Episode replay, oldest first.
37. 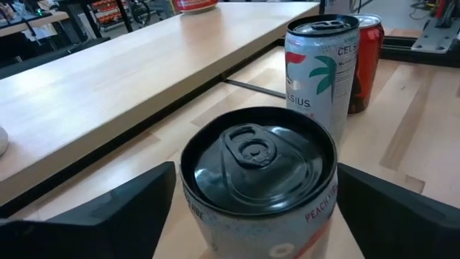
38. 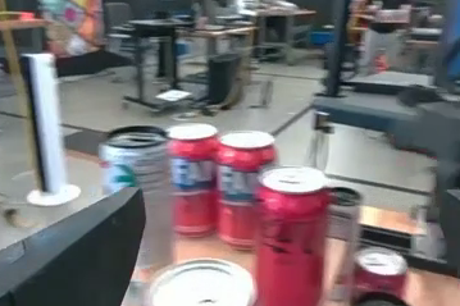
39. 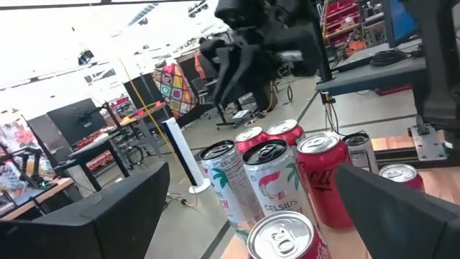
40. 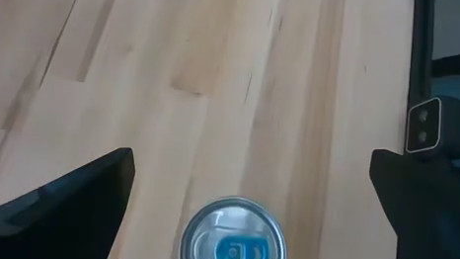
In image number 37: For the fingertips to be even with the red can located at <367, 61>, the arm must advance 19 cm.
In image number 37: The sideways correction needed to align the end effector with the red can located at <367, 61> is 15 cm right.
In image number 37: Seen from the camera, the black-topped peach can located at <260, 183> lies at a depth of 7 cm.
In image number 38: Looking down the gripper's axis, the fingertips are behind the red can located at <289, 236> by 19 cm.
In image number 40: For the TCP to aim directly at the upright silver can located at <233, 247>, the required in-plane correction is 1 cm left and 6 cm down.
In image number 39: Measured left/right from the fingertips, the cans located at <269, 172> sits 3 cm right.
